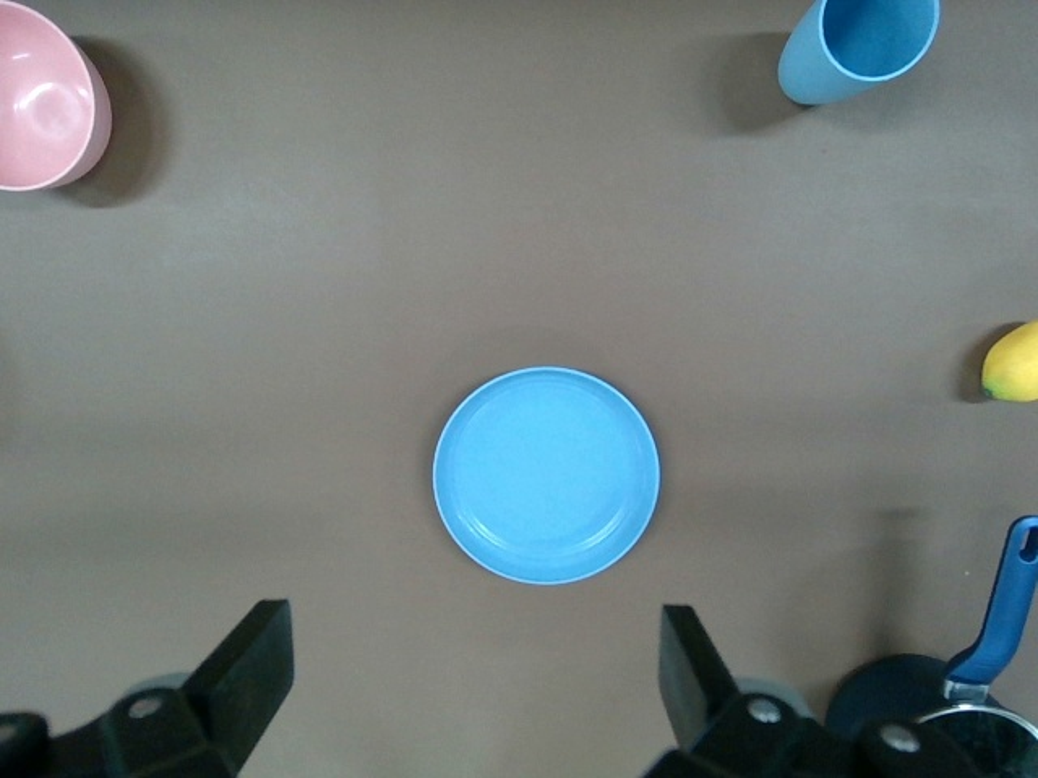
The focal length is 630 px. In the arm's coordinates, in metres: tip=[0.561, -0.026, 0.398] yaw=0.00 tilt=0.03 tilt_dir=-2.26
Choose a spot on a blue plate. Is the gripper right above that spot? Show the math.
Blue plate: at (545, 469)
Spot straight below the gripper: (516, 395)
Offset right in the image ≈ 0.026 m
Offset up in the image ≈ -0.067 m
Image right, in the arm's axes = (cos(yaw), sin(yaw)) = (cos(0.00), sin(0.00)) = (1.000, 0.000)
Image up, in the arm's axes = (-sin(yaw), cos(yaw)) = (0.000, 1.000)
Move = offset right · image right + offset up · image up = 0.026 · (1.000, 0.000) + (-0.067) · (0.000, 1.000) = (0.026, -0.067) m
New position = tip + move = (0.561, -0.026) + (0.026, -0.067) = (0.587, -0.093) m
Distance to move = √(0.026² + (-0.067)²) = 0.072 m
Lined up (within 0.02 m)? 0.072 ≥ 0.02, so no
